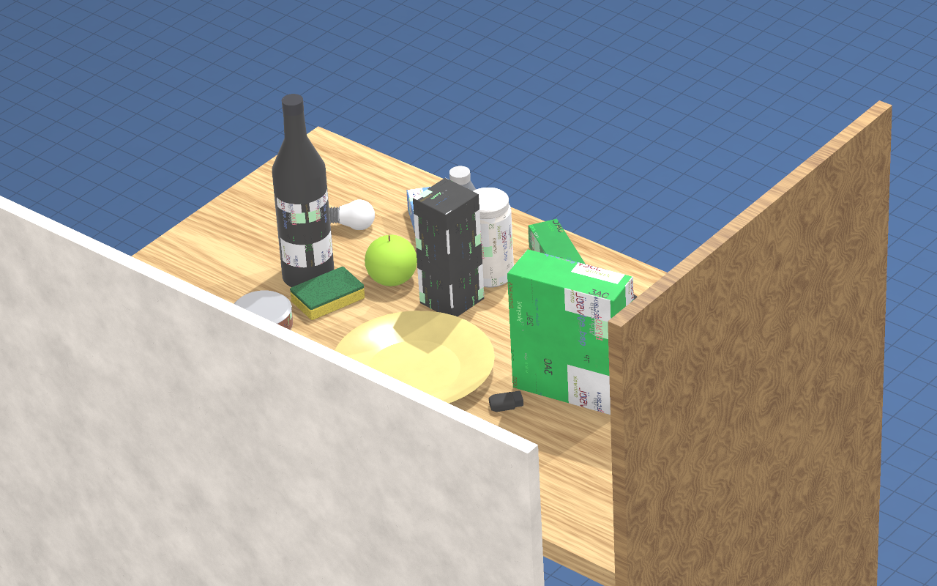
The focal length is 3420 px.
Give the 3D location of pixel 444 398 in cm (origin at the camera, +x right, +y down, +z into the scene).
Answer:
(-3.2, 14.4, 466.4)

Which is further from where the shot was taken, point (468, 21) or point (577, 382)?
point (468, 21)

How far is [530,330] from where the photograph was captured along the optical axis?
4.625 meters

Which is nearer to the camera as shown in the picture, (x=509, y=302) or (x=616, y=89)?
(x=509, y=302)

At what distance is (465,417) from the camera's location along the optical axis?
4114 mm

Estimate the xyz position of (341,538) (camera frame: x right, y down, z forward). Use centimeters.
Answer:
(-16.3, 31.5, 439.0)

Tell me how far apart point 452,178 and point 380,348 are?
0.296 meters

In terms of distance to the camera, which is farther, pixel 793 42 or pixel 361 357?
pixel 793 42

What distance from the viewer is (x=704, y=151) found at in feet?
20.514

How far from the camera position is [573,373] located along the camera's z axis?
4631mm

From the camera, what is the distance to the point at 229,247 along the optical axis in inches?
196.91

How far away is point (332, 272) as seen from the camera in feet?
16.065

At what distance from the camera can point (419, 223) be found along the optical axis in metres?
4.777

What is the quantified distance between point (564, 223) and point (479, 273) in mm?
1266

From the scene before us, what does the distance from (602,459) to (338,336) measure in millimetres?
467

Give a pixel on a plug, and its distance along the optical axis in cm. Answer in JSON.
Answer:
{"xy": [506, 401], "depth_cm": 465.2}

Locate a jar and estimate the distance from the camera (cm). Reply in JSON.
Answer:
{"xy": [495, 236], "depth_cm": 483.4}

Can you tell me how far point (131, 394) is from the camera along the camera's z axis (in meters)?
4.540

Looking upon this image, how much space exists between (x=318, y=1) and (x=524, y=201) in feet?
2.695
